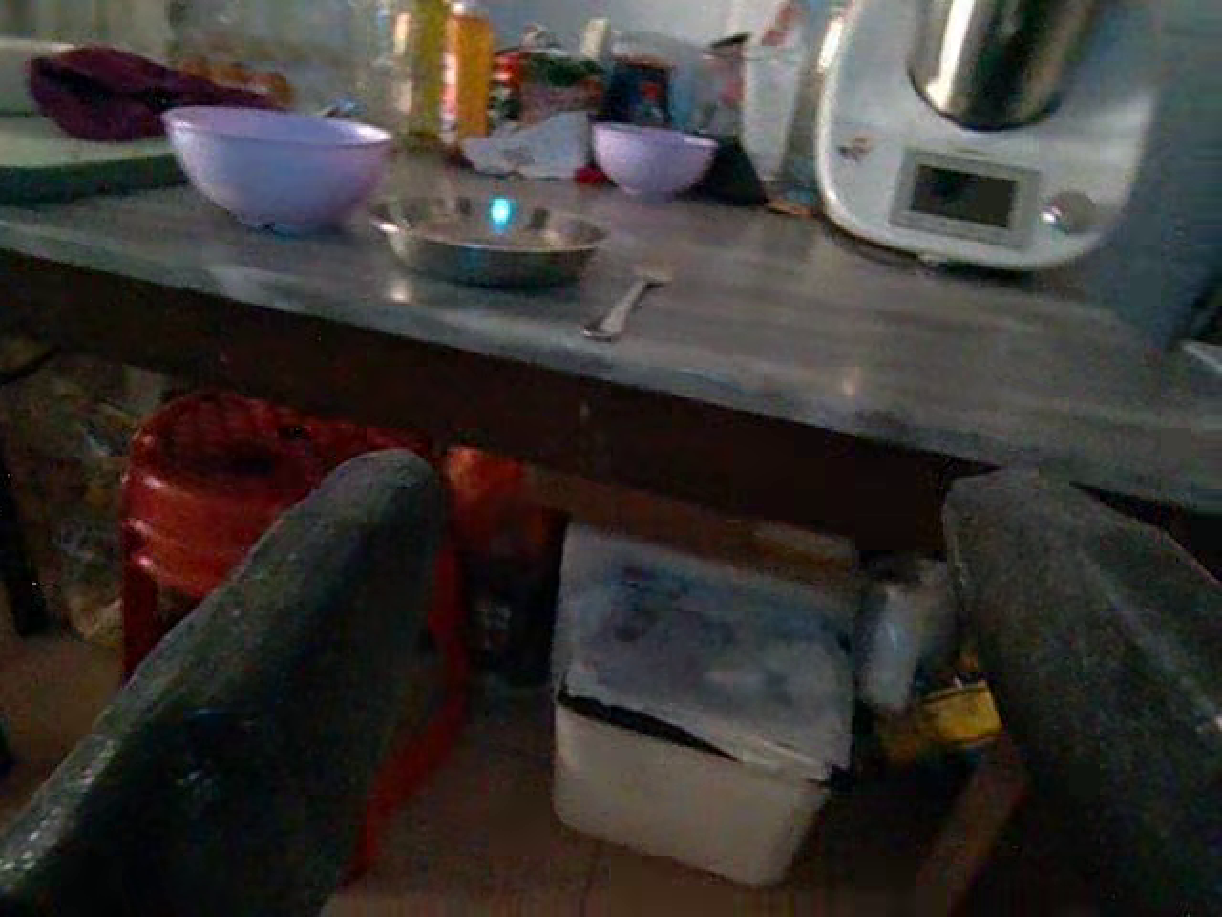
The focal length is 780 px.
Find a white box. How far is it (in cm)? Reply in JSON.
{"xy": [659, 797], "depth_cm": 89.2}
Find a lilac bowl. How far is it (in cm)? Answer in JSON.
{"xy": [646, 161], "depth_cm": 83.0}
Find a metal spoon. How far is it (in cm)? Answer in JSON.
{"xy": [608, 325], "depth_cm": 44.0}
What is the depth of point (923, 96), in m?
0.754
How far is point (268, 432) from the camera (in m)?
0.809
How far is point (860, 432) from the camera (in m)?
0.394
